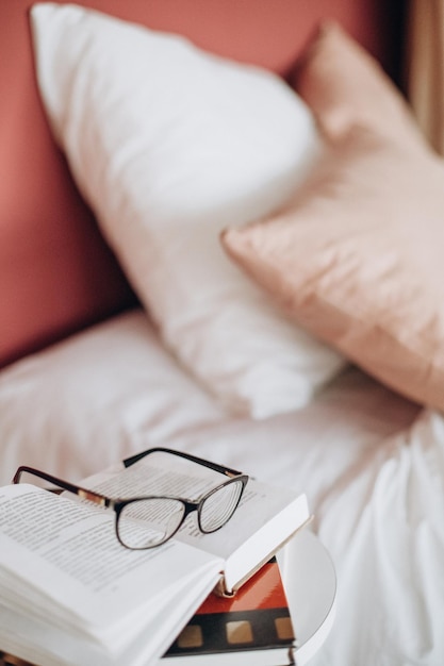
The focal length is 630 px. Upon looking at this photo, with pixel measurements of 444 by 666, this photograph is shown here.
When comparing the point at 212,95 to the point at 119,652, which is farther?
the point at 212,95

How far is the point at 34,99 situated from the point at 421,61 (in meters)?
1.13

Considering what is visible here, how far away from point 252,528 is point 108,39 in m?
0.70

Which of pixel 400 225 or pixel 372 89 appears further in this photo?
pixel 372 89

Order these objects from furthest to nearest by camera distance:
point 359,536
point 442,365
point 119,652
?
point 442,365 > point 359,536 > point 119,652

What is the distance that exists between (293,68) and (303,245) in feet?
2.34

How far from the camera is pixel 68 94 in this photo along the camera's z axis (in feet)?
2.85

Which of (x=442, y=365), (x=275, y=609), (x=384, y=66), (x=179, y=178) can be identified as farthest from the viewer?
(x=384, y=66)

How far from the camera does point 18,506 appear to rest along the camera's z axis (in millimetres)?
467

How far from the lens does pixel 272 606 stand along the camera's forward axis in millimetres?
438

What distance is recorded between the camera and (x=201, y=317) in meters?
0.86

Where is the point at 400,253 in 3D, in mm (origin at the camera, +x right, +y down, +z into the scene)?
(218, -97, 772)

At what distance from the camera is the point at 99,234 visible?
3.33ft

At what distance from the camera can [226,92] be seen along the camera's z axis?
3.16ft

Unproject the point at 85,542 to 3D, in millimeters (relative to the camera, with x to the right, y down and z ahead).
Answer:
(-93, 143, 432)

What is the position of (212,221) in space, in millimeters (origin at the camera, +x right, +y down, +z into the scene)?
(-13, -154, 875)

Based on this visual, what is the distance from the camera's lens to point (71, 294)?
991 millimetres

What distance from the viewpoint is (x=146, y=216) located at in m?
0.85

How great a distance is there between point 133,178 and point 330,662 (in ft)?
2.04

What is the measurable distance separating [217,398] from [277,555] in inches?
13.3

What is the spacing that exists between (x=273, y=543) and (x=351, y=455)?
288 millimetres

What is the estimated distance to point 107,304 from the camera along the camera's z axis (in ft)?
3.49

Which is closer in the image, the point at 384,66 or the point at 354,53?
the point at 354,53
